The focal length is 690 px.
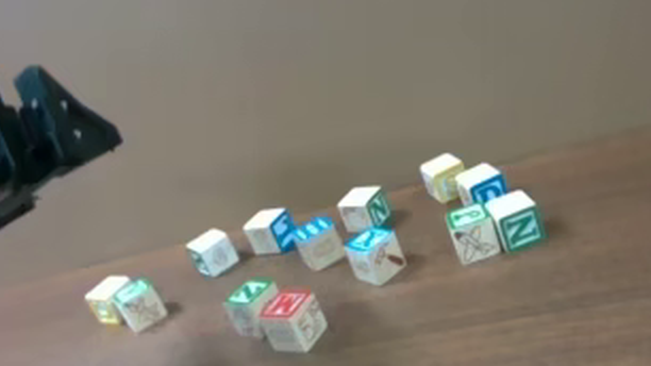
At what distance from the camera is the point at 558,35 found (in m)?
0.558

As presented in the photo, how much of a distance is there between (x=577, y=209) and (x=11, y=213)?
398 millimetres

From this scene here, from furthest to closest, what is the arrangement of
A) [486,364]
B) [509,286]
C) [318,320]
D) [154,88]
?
[154,88]
[318,320]
[509,286]
[486,364]

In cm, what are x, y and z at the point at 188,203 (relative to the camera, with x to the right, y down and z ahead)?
(-13.5, 2.1, 71.7)

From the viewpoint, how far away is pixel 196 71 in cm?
65.0

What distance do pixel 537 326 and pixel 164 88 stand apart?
1.385 ft

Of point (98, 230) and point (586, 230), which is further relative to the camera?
point (98, 230)

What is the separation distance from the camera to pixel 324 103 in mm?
635

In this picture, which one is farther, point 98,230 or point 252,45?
point 98,230

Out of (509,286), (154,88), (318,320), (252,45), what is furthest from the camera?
(154,88)

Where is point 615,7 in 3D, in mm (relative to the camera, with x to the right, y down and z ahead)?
(235, -142, 538)

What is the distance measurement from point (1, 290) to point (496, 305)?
0.615 meters

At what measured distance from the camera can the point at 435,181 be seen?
580 mm

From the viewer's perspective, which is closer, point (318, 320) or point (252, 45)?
point (318, 320)

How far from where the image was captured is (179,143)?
68.8 centimetres

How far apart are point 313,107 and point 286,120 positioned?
3.0cm

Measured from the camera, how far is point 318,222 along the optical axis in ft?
1.853

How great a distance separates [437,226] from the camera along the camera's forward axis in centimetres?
55.0

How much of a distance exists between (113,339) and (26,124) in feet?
0.777

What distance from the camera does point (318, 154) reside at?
25.92 inches

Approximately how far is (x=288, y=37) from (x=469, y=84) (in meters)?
0.163

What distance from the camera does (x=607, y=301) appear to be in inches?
15.18

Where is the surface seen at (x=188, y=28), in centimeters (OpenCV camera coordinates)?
(-11.8, -13.6, 63.3)
